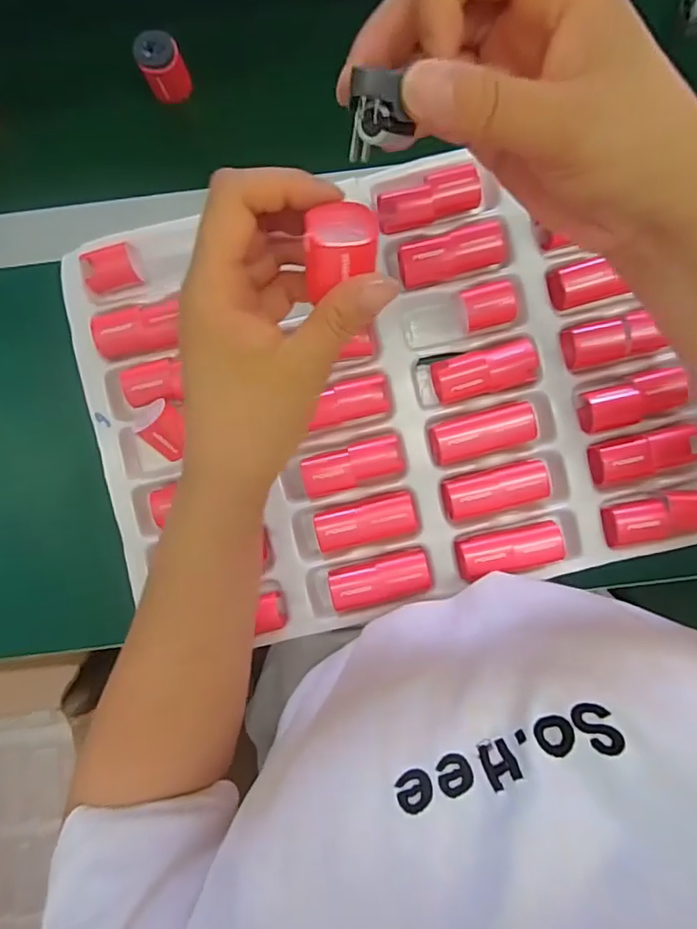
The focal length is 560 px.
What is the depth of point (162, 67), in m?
0.41
